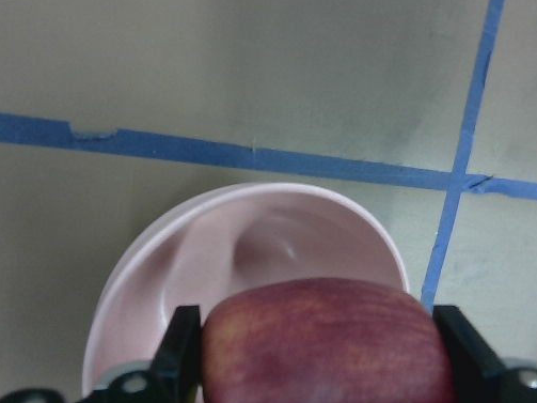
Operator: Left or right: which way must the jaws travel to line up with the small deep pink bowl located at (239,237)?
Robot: Left
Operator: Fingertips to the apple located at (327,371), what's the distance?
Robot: About 0.041 metres
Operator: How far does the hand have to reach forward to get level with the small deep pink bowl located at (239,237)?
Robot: About 0.063 metres
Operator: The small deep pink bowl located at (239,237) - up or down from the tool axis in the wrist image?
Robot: Up
